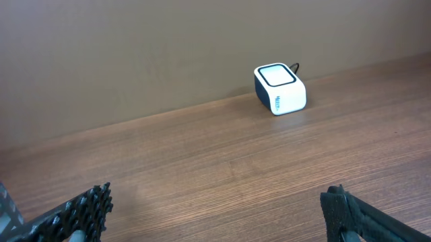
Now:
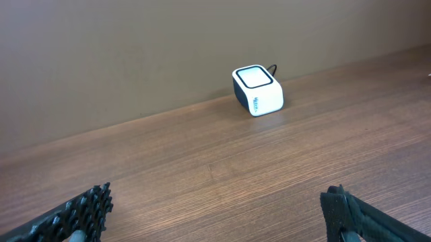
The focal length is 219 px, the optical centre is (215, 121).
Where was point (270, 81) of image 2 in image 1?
[293, 79]
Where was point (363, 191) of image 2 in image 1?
[394, 197]
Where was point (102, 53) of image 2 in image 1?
[126, 48]
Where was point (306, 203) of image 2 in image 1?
hidden
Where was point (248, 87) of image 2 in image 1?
[270, 85]
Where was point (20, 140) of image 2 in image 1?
[48, 130]
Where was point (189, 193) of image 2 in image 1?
[210, 189]
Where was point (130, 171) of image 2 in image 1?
[151, 165]
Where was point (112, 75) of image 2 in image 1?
[136, 70]
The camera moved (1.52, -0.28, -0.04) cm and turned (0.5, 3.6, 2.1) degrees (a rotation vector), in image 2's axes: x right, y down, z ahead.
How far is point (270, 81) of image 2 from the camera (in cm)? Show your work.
In image 1: (293, 79)
Lens distortion: small
Corrected for the turn = (293, 79) rotated by (-0.5, -3.6, -2.1) degrees = (276, 79)
Disparity in x = 276 − 270 = 6 px, too small to triangulate
Estimated depth ≈ 52.3 cm
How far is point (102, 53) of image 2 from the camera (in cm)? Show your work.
In image 1: (126, 48)
Lens distortion: small
Corrected for the turn = (126, 48) rotated by (-0.5, -3.6, -2.1) degrees = (107, 52)
Disparity in x = 107 − 102 = 5 px, too small to triangulate
Estimated depth ≈ 52.3 cm
